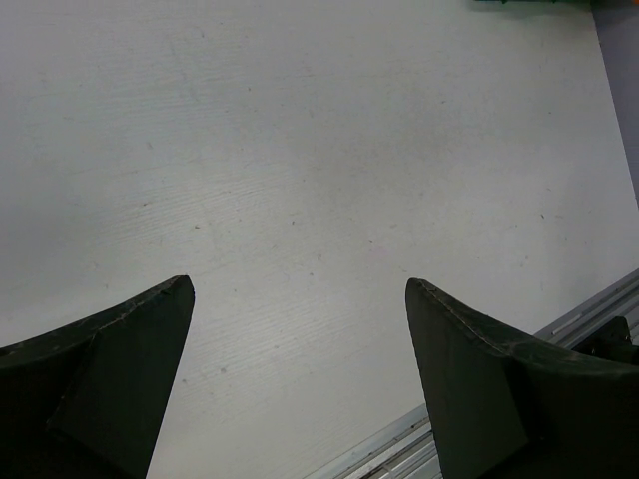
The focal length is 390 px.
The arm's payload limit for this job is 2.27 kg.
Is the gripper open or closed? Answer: It is open
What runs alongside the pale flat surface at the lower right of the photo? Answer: Grey metal-looking rails
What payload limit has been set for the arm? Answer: The payload limit is 2.27 kg.
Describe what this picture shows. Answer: Two dark gripper fingers are over a mostly bare, pale surface with small marks, with grey rails at the lower right and a bit of something green at the top edge.
Which one is closer to the lens, the spot at pixel [490, 290] or the counter at [300, 150], in this image? Answer: The counter at [300, 150] is in front.
